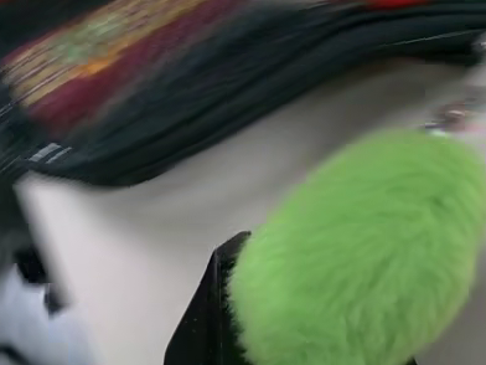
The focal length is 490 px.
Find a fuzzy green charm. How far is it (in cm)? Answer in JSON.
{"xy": [355, 274], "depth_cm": 5.9}
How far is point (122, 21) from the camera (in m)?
0.147
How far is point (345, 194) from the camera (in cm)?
6.7
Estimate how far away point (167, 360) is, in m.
0.064
